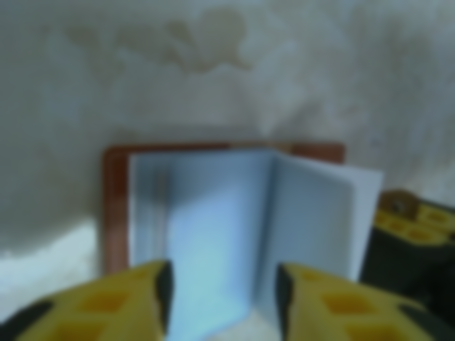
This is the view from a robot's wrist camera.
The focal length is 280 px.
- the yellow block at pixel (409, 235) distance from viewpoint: 0.15 metres
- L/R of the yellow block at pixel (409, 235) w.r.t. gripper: right
